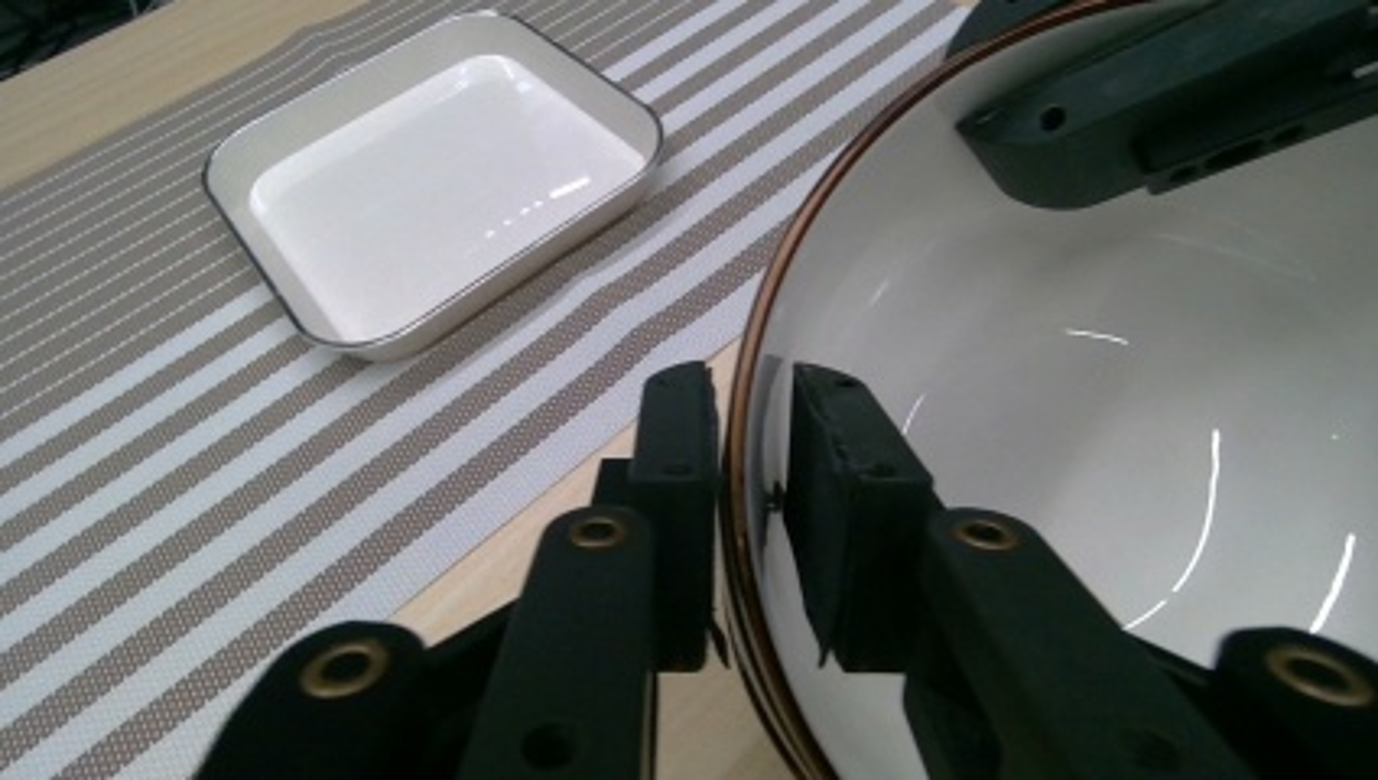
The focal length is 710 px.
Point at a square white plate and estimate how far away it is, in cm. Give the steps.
Pixel: (427, 177)
Opposite edges: (268, 281), (587, 68)
Size in the image = √((587 − 268)² + (281 − 68)²) = 384 px
Physical size ≈ 15.3 cm
Depth = focal length × physical size ÷ size in the image = 710 × 15.3 ÷ 384 = 28.3 cm
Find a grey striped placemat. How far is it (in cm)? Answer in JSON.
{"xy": [255, 479], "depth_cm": 22.7}
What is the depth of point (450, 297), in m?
0.240
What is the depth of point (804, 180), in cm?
27.3
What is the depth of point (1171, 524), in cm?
12.2
